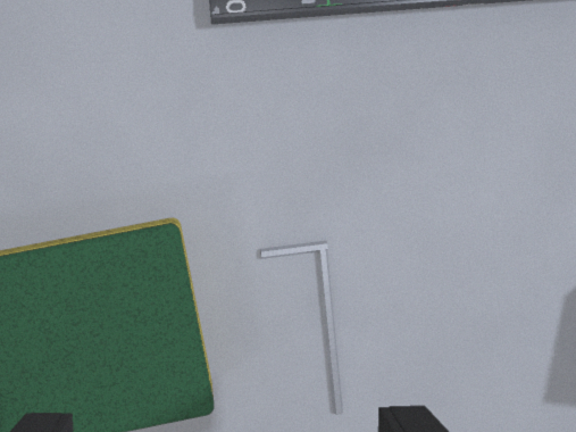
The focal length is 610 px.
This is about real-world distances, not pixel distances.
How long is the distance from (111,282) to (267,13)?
0.337ft

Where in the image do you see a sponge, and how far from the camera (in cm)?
[43,341], 19.1 cm

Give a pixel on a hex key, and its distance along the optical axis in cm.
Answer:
(326, 307), 22.8 cm

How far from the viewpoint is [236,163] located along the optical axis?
221 millimetres

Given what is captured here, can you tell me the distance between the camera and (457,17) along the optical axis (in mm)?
228

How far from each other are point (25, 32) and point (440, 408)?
206 mm

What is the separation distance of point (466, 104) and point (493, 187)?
0.03m

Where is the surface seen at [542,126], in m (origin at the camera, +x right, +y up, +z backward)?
(0.093, 0.033, -0.237)

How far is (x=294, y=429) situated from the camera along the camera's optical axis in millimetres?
234

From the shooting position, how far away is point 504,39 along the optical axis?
23.2 centimetres

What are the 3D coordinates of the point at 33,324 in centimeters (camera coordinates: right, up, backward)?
(-8.2, -3.5, -19.0)

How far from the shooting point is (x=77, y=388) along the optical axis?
7.64 inches

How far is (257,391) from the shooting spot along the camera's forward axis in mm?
230

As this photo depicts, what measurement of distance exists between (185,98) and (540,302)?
0.15 metres

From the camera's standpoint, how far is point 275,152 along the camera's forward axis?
0.22 m

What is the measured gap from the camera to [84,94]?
210 mm
